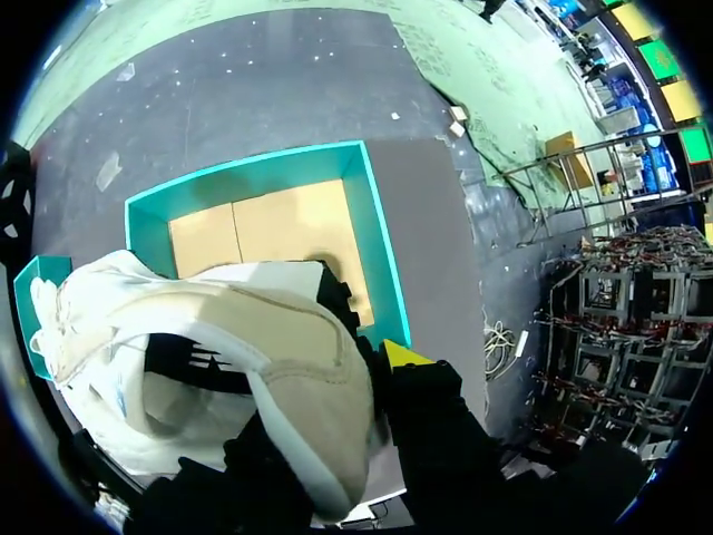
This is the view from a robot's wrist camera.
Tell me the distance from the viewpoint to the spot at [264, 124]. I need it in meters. 1.140 m
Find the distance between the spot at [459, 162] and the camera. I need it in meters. 1.478 m
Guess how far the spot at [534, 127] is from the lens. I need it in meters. 1.828 m
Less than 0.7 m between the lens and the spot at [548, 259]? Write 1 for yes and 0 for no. 0
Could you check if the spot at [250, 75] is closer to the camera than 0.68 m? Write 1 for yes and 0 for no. 0
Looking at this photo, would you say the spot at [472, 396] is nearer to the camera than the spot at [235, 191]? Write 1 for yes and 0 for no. 0
